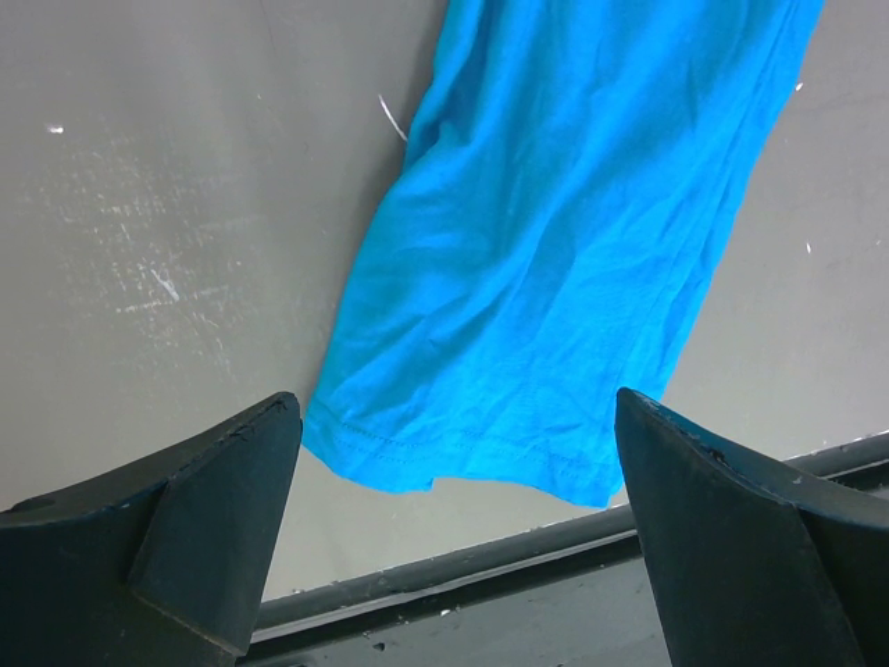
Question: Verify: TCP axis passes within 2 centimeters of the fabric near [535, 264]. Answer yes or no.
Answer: no

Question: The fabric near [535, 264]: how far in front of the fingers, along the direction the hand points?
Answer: roughly 79 millimeters

